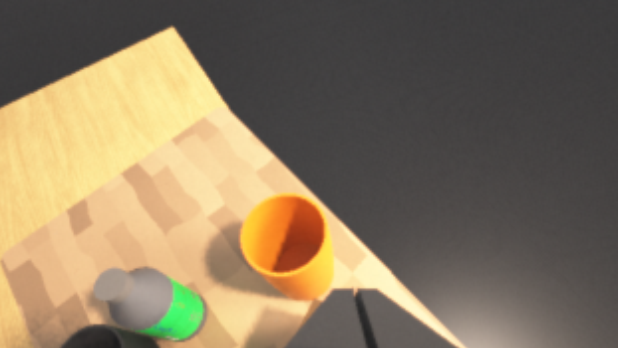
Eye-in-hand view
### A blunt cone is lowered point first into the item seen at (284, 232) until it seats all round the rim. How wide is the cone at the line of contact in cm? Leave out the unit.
8.1

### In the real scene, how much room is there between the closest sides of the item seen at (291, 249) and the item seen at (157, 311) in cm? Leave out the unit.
8.7

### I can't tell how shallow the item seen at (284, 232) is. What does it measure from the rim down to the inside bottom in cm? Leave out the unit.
12.8

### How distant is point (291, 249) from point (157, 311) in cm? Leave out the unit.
17.7

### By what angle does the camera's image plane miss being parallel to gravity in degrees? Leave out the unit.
58

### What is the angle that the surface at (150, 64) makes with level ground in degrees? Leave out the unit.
0

